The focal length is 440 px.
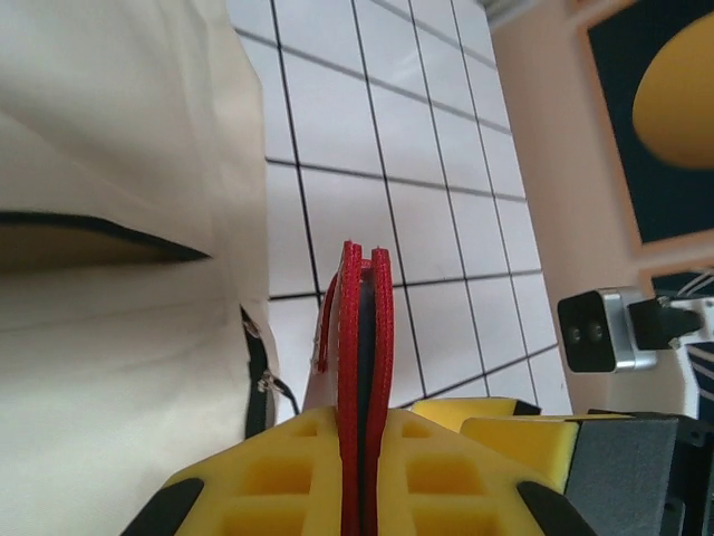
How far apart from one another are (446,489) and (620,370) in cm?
17.8

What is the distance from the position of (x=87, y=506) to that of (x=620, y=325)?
250 millimetres

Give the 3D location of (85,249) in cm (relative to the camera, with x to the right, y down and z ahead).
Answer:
(-9.9, -0.8, 16.0)

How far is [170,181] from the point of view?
7.61 inches

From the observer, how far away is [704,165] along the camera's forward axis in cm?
52.2

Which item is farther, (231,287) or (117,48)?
(231,287)

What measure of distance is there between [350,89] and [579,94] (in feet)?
1.28

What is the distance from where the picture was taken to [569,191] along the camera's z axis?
2.044 feet

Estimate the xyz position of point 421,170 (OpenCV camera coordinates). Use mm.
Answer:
(68, -103, 452)

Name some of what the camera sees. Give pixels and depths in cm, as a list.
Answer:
- red wallet (364, 318): 8.7 cm

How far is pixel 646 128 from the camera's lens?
0.56 metres

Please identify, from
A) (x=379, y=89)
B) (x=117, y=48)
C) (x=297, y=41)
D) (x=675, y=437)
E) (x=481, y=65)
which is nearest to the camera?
(x=675, y=437)

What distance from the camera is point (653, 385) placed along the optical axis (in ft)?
0.69

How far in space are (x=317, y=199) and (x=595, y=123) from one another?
0.46 m

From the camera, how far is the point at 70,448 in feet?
0.56

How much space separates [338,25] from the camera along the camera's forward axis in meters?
0.41

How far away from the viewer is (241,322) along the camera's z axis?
0.23m

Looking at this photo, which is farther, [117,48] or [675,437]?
[117,48]
